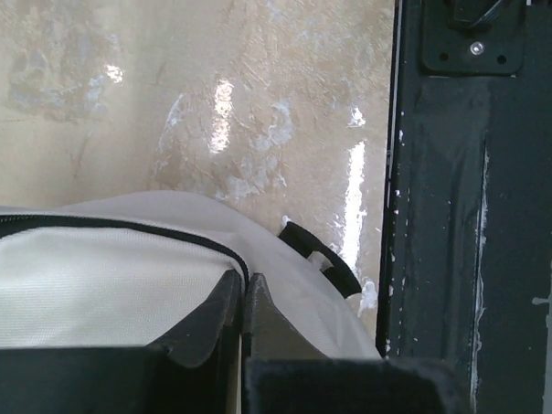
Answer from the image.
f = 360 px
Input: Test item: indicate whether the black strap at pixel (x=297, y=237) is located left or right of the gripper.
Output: right
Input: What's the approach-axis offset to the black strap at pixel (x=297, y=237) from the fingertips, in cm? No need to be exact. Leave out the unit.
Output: 9
